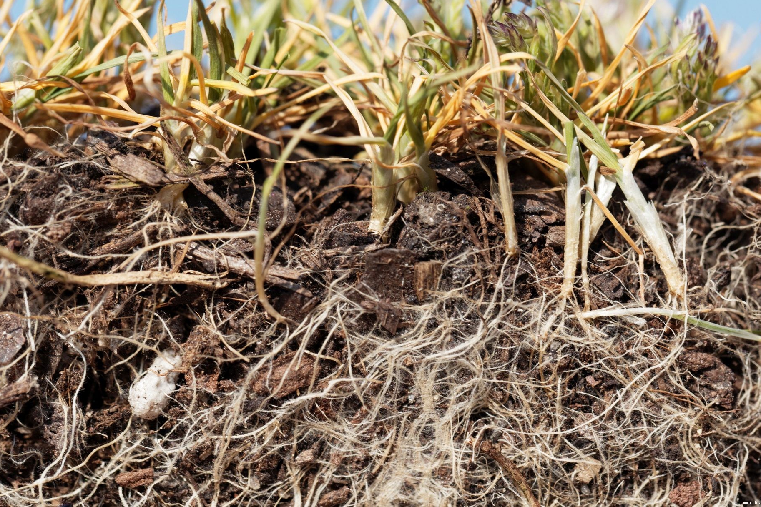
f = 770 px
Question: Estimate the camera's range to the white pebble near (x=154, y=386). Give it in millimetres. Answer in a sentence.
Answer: It's roughly 104 millimetres from the lens.

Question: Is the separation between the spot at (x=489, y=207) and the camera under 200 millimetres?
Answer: yes

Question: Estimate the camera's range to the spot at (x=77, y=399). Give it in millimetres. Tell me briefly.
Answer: About 106 millimetres from the camera.

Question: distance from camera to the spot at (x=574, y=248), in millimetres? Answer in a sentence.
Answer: It's 106 millimetres away.

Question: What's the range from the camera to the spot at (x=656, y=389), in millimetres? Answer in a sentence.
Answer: It's roughly 107 millimetres from the lens.

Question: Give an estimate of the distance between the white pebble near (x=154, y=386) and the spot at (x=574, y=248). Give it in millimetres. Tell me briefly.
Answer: About 60 millimetres.

